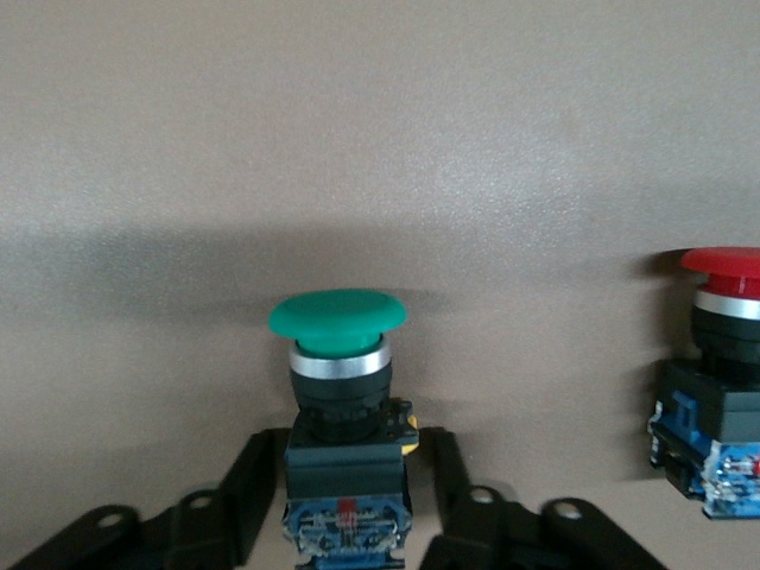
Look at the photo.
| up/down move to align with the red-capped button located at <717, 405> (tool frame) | 2.9 cm up |
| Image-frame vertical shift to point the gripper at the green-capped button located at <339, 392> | up |
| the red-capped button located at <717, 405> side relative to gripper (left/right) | right |
